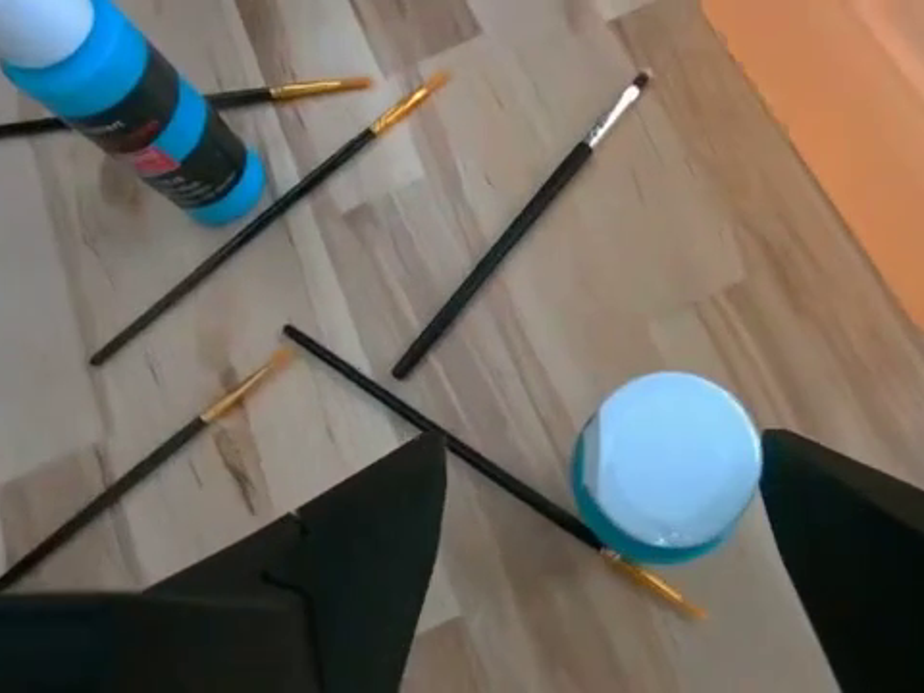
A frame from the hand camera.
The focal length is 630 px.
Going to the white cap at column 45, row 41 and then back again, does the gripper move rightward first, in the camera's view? No.
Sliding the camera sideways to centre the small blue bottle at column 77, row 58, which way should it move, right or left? Left.
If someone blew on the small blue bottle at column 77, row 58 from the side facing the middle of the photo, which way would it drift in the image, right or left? Left.
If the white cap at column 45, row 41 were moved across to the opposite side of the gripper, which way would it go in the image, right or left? Right.
